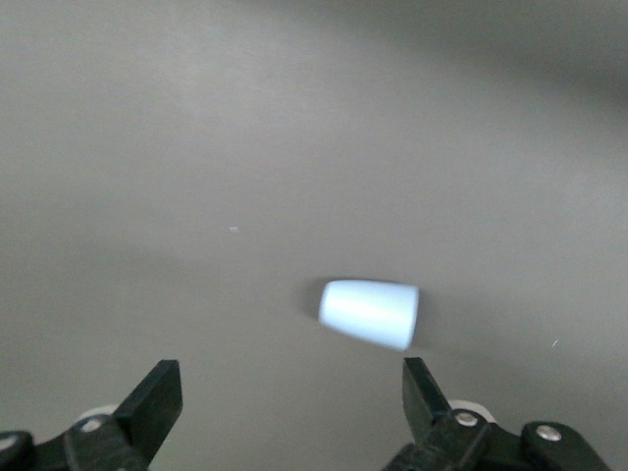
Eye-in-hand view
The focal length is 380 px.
[request] Before I pick it up, is the cup at x=370, y=314 wider than 170 millimetres? (yes/no)
[reply] no
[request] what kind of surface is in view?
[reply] It's a plain, smooth grey surface.
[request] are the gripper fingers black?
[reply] Yes, both fingers are black.
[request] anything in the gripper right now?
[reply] No, nothing
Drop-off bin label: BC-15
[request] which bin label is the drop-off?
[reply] The drop-off bin is BC-15.
